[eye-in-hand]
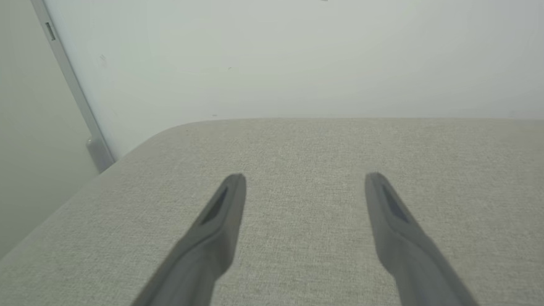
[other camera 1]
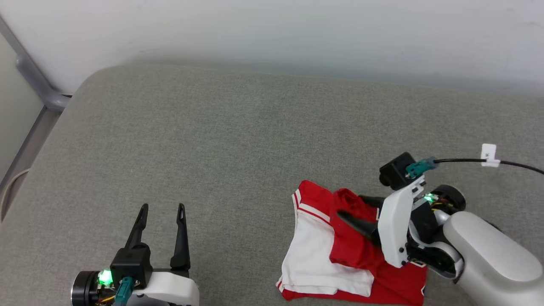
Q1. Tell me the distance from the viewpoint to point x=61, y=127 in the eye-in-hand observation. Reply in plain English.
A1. 79.6 cm.

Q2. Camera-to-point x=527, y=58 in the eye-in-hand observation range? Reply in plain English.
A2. Roughly 48.6 cm from the viewpoint.

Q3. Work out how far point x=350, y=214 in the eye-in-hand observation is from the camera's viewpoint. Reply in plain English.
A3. About 26.9 cm from the camera.

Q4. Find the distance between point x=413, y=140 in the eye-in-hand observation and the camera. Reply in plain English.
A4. That's 37.1 cm.

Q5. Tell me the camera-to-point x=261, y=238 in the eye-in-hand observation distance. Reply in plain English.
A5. 26.3 cm from the camera.

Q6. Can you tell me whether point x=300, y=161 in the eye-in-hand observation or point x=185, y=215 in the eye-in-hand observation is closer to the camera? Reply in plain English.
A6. Point x=185, y=215 in the eye-in-hand observation is closest.

